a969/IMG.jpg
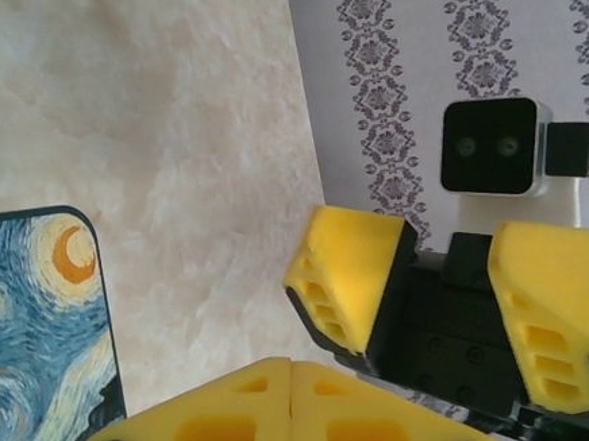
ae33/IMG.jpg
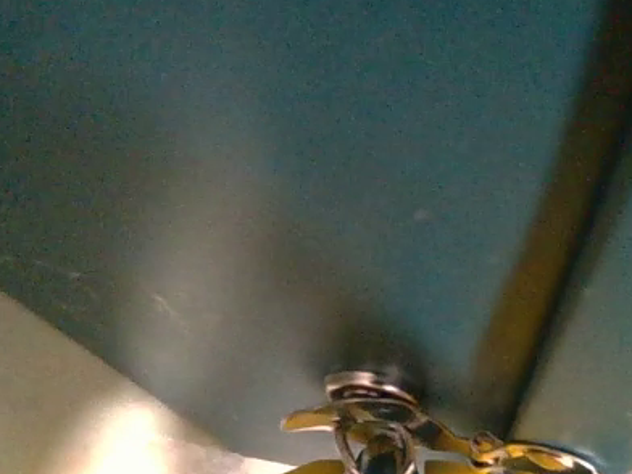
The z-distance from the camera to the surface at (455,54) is 0.038 meters.
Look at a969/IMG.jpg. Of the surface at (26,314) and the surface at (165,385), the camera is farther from the surface at (165,385).
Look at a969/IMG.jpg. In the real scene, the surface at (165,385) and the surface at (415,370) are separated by 0.186 meters, point to point.
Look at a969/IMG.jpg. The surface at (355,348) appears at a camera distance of 0.201 meters.
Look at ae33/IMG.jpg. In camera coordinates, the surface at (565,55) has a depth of 0.036 meters.
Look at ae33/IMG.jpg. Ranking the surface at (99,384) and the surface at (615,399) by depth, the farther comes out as the surface at (99,384).
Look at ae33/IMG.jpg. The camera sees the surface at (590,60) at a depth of 0.036 meters.
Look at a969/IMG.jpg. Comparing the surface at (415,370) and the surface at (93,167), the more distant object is the surface at (93,167).
